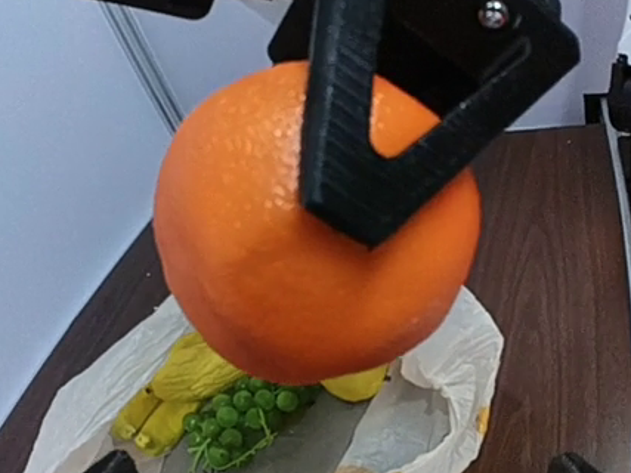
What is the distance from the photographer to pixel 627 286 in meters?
0.376

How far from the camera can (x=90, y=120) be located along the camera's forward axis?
2.463 feet

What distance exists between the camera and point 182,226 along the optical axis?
95 mm

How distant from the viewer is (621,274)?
1.274ft

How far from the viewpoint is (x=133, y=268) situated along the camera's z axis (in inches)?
28.21

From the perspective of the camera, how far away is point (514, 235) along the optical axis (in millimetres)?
477

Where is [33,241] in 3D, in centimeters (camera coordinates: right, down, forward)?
(-41.7, 0.9, 65.6)

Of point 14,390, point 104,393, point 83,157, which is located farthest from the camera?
point 83,157

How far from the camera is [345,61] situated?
0.289ft

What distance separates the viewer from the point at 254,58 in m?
0.770

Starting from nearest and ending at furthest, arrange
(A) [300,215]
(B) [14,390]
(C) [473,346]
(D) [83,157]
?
(A) [300,215], (C) [473,346], (B) [14,390], (D) [83,157]

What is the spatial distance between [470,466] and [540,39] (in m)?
0.314

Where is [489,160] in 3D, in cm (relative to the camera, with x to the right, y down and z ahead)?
(21.7, -9.5, 58.9)

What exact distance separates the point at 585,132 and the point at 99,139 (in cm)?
73.3

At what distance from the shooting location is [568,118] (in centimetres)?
64.0

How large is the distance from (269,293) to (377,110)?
40mm

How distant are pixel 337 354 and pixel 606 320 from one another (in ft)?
1.192

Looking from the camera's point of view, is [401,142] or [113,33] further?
[113,33]

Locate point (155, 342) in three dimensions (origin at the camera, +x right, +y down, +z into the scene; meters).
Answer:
(-0.098, 0.064, 0.290)

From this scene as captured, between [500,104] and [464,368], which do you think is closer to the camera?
[500,104]

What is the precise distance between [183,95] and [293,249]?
864 millimetres

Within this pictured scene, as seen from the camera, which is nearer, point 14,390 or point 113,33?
point 14,390

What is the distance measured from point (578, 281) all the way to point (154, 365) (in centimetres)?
35.7
